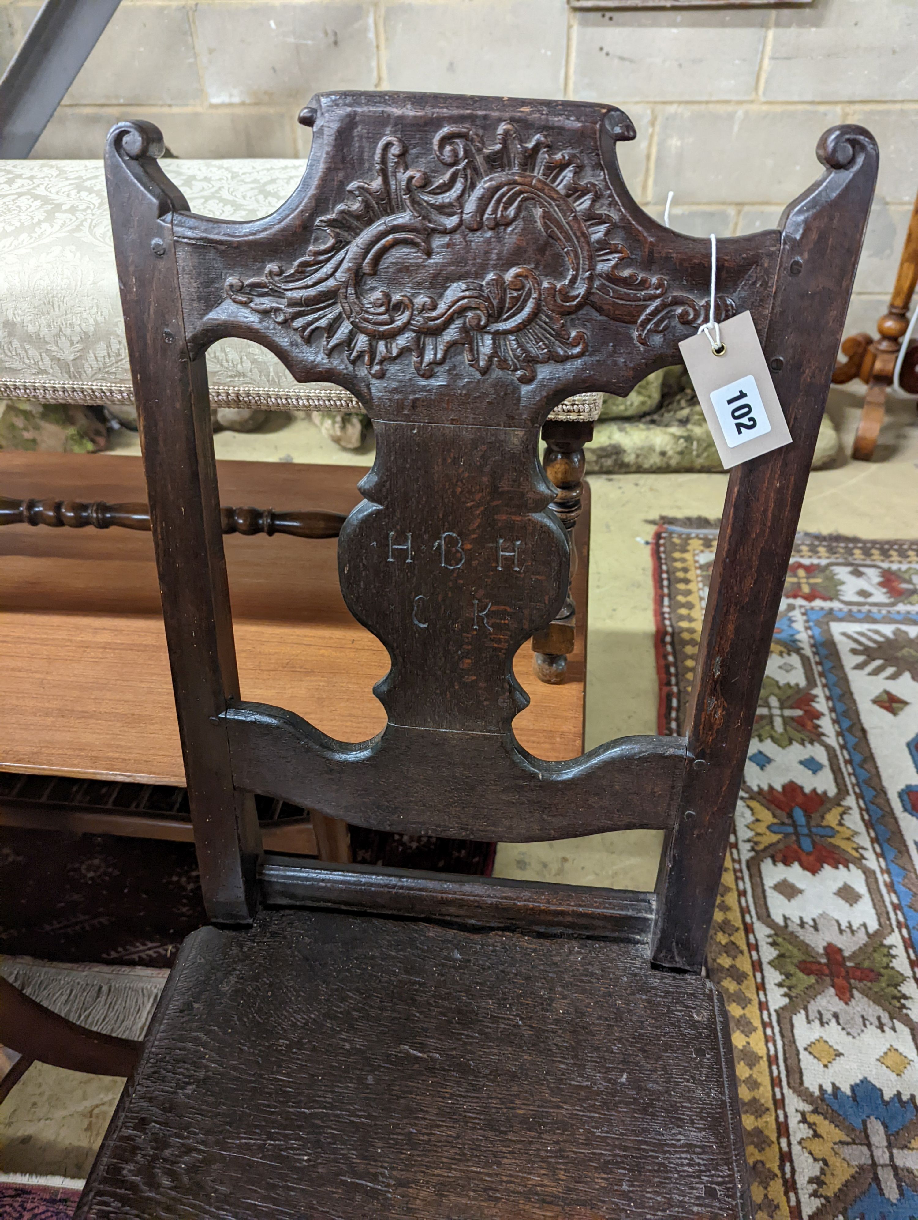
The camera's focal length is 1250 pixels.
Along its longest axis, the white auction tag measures 9 centimeters.
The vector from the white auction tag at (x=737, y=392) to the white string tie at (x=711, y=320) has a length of 5 centimeters.
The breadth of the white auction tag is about 5 centimeters.
